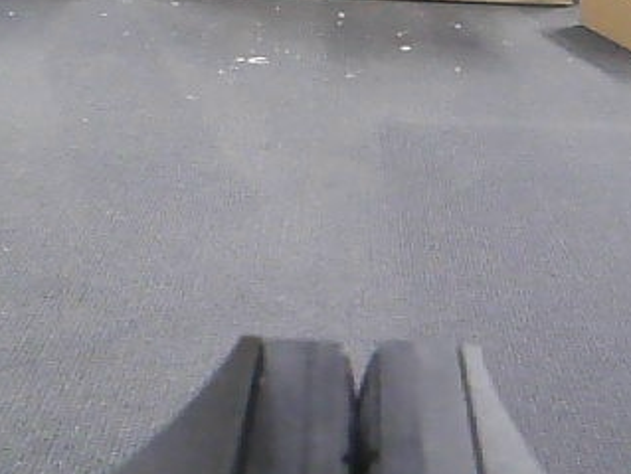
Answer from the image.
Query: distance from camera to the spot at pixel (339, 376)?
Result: It's about 4 in away.
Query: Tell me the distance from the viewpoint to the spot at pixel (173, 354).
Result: Looks like 15 in.
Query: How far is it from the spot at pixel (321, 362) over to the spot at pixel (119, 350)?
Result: It comes to 11 in.
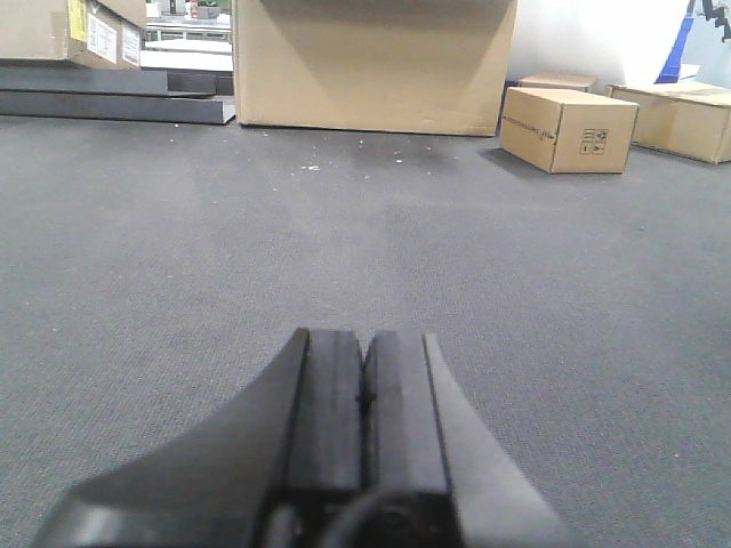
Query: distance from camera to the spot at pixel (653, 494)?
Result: It's about 10 in away.
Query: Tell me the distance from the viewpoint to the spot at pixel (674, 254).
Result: Looks like 21 in.
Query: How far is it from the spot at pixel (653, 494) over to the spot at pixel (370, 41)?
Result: It comes to 30 in.
